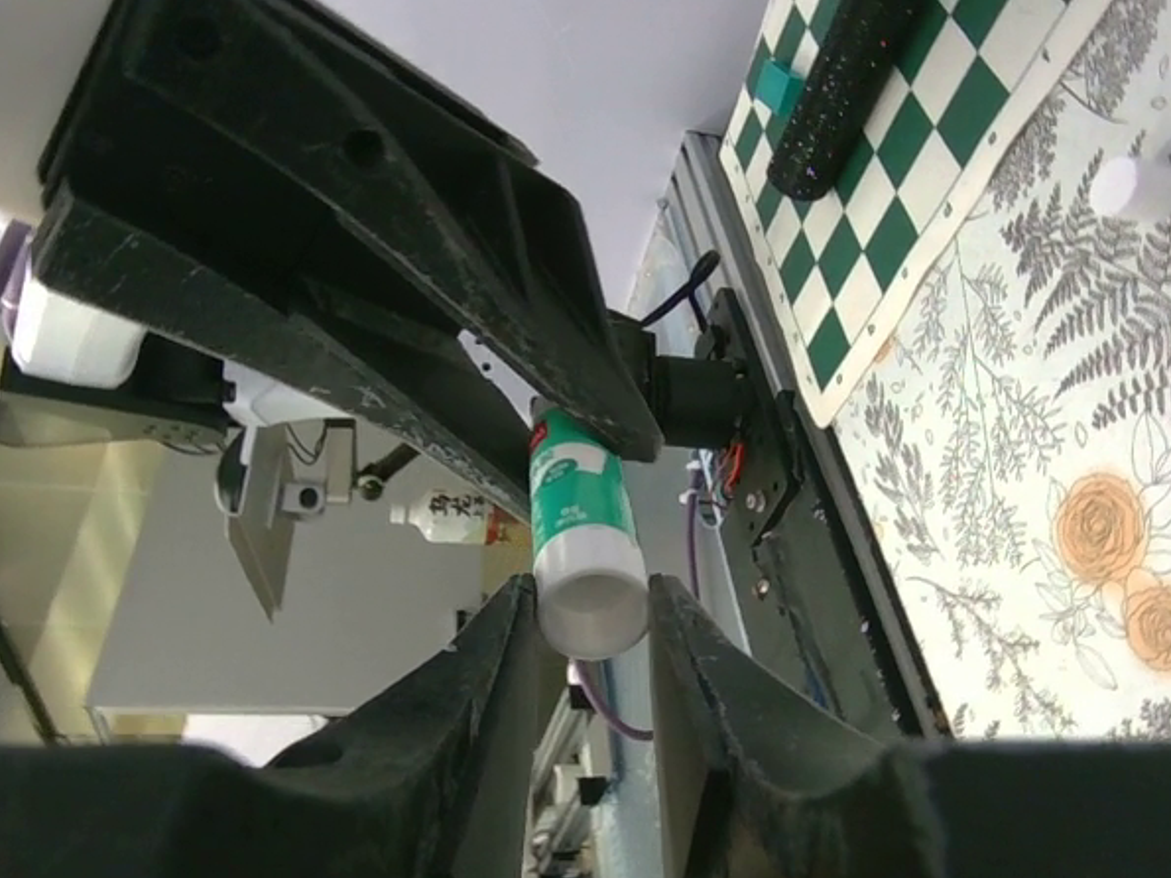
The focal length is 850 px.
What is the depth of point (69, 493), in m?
3.212
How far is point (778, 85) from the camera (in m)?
0.562
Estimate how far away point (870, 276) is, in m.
0.456
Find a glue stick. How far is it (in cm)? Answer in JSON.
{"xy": [587, 558], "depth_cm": 13.6}
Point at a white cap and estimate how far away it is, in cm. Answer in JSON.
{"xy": [1138, 189], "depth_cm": 27.5}
